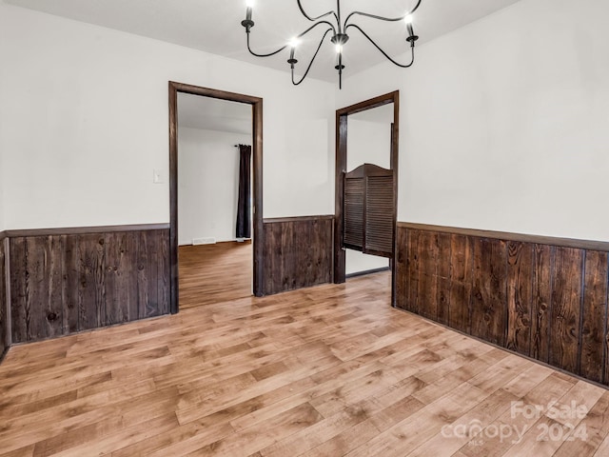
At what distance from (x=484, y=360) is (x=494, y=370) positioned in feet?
0.45

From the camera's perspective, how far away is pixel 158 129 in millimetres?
2980

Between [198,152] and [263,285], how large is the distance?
4.56m

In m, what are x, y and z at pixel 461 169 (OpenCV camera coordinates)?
(1.27, -0.47, 2.75)

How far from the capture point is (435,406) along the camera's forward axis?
1784 mm

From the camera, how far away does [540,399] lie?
1860 millimetres

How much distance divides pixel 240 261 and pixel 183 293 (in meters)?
1.86

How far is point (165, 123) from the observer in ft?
9.86

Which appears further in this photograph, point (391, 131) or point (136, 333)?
point (391, 131)

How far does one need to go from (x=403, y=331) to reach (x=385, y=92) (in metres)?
2.28

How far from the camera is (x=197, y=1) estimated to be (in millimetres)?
2354

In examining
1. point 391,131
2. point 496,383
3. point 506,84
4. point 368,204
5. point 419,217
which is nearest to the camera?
point 496,383

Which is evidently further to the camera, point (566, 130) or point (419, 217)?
point (419, 217)

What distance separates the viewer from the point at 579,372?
6.86 ft

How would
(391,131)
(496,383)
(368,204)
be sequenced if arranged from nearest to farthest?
(496,383) → (368,204) → (391,131)

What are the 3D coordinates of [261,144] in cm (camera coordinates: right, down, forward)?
(-45, -88, 355)

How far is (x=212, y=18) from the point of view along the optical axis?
257 cm

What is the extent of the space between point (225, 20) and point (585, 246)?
2.91 meters

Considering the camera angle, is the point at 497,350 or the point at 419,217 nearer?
the point at 497,350

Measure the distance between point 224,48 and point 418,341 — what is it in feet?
9.86

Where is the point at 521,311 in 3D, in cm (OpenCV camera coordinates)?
(152, 58, 238)

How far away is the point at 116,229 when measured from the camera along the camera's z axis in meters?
2.83

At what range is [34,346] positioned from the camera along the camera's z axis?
2.48 metres
